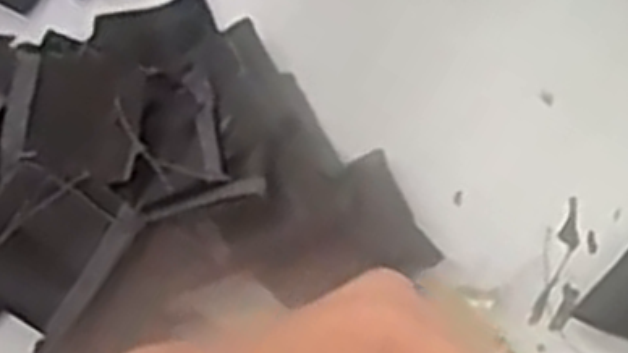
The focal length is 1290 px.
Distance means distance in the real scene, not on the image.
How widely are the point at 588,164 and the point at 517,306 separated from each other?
0.210 feet

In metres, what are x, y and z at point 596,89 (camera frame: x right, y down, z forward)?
(0.110, -0.034, 0.495)

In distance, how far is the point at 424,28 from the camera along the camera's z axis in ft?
1.677

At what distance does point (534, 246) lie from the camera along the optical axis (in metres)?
0.470

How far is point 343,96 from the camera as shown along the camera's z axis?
0.498 meters

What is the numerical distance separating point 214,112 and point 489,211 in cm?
10.9

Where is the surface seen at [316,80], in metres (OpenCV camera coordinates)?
(0.001, -0.038, 0.502)

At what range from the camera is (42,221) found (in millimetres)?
457

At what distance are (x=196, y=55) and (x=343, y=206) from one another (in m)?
0.087

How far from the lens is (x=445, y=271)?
465mm

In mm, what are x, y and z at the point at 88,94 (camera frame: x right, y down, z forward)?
(-84, -30, 482)

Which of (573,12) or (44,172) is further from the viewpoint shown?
(573,12)

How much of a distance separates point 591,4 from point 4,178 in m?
0.236

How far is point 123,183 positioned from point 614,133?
185mm

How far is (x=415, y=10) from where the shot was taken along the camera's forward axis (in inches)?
20.28

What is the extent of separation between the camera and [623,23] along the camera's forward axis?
506 mm

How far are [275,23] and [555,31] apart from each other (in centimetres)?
11.1

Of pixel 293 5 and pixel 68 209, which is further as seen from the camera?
pixel 293 5

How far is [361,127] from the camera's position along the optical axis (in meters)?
0.491

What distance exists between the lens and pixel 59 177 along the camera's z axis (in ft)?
1.511
